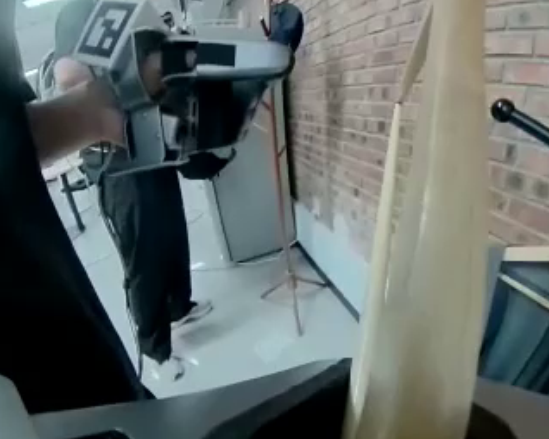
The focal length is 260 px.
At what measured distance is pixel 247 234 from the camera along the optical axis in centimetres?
185.8

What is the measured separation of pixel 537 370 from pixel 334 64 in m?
1.236

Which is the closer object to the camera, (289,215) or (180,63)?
(180,63)

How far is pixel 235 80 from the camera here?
0.219 m

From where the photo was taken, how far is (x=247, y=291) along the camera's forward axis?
1650 mm

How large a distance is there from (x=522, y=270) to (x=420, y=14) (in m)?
0.712

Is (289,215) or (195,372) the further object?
(289,215)

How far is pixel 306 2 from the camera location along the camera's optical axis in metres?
1.173

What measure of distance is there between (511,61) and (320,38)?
3.240 feet

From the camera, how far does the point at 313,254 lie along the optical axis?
1731mm

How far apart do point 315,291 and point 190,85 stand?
1444mm

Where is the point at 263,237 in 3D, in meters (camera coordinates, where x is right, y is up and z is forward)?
(-0.081, -0.127, 1.898)

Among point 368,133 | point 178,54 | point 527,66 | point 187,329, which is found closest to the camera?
point 178,54

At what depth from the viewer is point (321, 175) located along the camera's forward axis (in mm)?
1415

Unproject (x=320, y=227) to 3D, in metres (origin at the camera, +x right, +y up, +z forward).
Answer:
(0.271, -0.047, 1.573)

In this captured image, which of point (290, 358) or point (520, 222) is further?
point (290, 358)

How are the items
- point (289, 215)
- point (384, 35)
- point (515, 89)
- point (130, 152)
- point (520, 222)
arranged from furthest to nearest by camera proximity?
point (289, 215), point (384, 35), point (520, 222), point (515, 89), point (130, 152)

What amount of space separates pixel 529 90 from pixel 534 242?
0.329m

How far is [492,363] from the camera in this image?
320 mm

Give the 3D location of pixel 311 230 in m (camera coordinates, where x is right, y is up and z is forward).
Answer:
(0.238, -0.073, 1.711)

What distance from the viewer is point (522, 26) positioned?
28.8 centimetres

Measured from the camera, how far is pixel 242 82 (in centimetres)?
23.5

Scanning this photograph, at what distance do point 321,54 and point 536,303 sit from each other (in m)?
1.293
